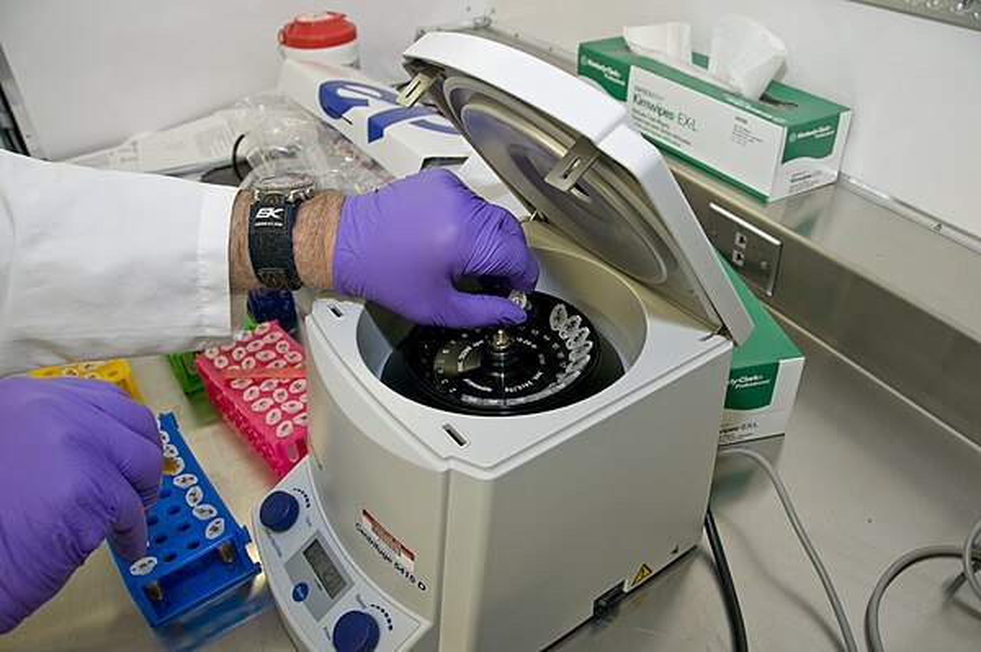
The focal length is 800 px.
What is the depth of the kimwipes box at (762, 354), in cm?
96.0
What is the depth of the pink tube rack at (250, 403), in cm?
99.8
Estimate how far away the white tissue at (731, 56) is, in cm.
122.3
